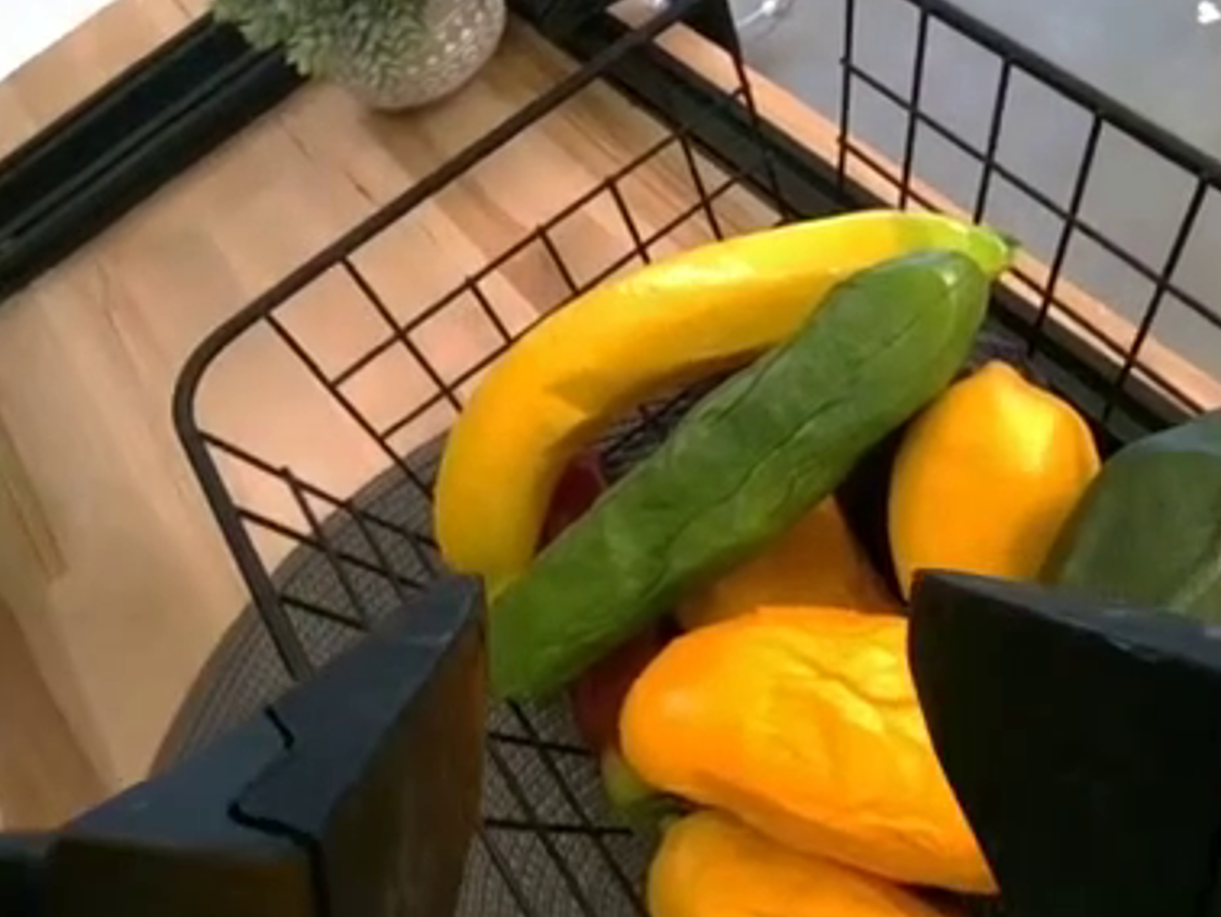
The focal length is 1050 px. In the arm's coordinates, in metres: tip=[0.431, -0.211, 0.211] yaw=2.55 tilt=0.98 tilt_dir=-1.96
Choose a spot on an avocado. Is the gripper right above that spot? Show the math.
Avocado: pixel (1187, 534)
Going straight down, the gripper lands at: (850, 872)
Offset right in the picture ≈ 0.073 m
Offset up in the picture ≈ 0.049 m
Picture right, in the arm's axes = (cos(yaw), sin(yaw)) = (cos(2.55), sin(2.55)) = (-0.830, 0.558)
Picture up, in the arm's axes = (-sin(yaw), cos(yaw)) = (-0.558, -0.830)
Move = offset right · picture right + offset up · picture up = 0.073 · (-0.830, 0.558) + 0.049 · (-0.558, -0.830) = (-0.088, 0.000) m
Target = tip + move = (0.431, -0.211) + (-0.088, 0.000) = (0.343, -0.211) m
Length of the move = √((-0.088)² + 0.000²) = 0.088 m
Lined up (within 0.02 m)? 0.088 ≥ 0.02, so no
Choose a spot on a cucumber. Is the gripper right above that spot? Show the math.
Cucumber: pixel (767, 466)
Going straight down, the gripper lands at: (850, 872)
Offset right in the picture ≈ -0.007 m
Offset up in the picture ≈ 0.086 m
Picture right, in the arm's axes = (cos(yaw), sin(yaw)) = (cos(2.55), sin(2.55)) = (-0.830, 0.558)
Picture up, in the arm's axes = (-sin(yaw), cos(yaw)) = (-0.558, -0.830)
Move = offset right · picture right + offset up · picture up = -0.007 · (-0.830, 0.558) + 0.086 · (-0.558, -0.830) = (-0.042, -0.075) m
Target = tip + move = (0.431, -0.211) + (-0.042, -0.075) = (0.389, -0.286) m
Length of the move = √((-0.042)² + (-0.075)²) = 0.086 m
Lined up (within 0.02 m)? 0.086 ≥ 0.02, so no
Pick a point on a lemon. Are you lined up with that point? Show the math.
Lemon: pixel (999, 482)
Going straight down, the gripper lands at: (850, 872)
Offset right in the picture ≈ 0.045 m
Offset up in the picture ≈ 0.077 m
Picture right, in the arm's axes = (cos(yaw), sin(yaw)) = (cos(2.55), sin(2.55)) = (-0.830, 0.558)
Picture up, in the arm's axes = (-sin(yaw), cos(yaw)) = (-0.558, -0.830)
Move = offset right · picture right + offset up · picture up = 0.045 · (-0.830, 0.558) + 0.077 · (-0.558, -0.830) = (-0.080, -0.039) m
Target = tip + move = (0.431, -0.211) + (-0.080, -0.039) = (0.351, -0.250) m
Length of the move = √((-0.080)² + (-0.039)²) = 0.089 m
Lined up (within 0.02 m)? 0.089 ≥ 0.02, so no
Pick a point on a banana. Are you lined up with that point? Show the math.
Banana: pixel (670, 350)
Going straight down, the gripper lands at: (850, 872)
Offset right in the picture ≈ -0.032 m
Offset up in the picture ≈ 0.135 m
Picture right, in the arm's axes = (cos(yaw), sin(yaw)) = (cos(2.55), sin(2.55)) = (-0.830, 0.558)
Picture up, in the arm's axes = (-sin(yaw), cos(yaw)) = (-0.558, -0.830)
Move = offset right · picture right + offset up · picture up = -0.032 · (-0.830, 0.558) + 0.135 · (-0.558, -0.830) = (-0.049, -0.130) m
Target = tip + move = (0.431, -0.211) + (-0.049, -0.130) = (0.382, -0.341) m
Length of the move = √((-0.049)² + (-0.130)²) = 0.139 m
Lined up (within 0.02 m)? 0.139 ≥ 0.02, so no
